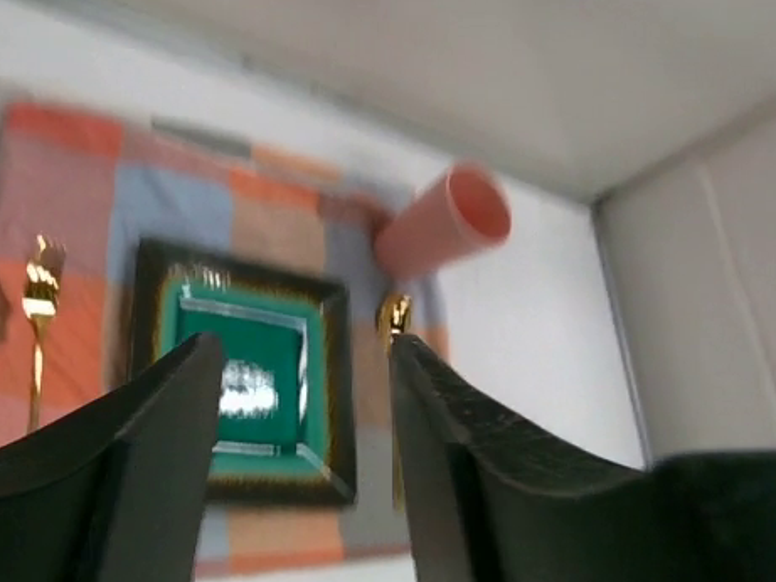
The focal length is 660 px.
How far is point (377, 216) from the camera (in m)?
0.707
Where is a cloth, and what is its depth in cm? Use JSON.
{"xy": [78, 175], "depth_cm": 53.1}
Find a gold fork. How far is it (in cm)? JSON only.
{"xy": [47, 263], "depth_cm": 49.1}
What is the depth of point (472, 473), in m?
0.073
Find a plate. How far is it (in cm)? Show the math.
Pixel: (280, 322)
Endpoints: (243, 259), (243, 502)
Size in the image = 502 - 259 = 243 px
Actual size ~ 20.4 cm
Depth = focal length * actual size / size in the image = 660 * 20.4 / 243 = 55.4 cm
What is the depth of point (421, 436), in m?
0.106
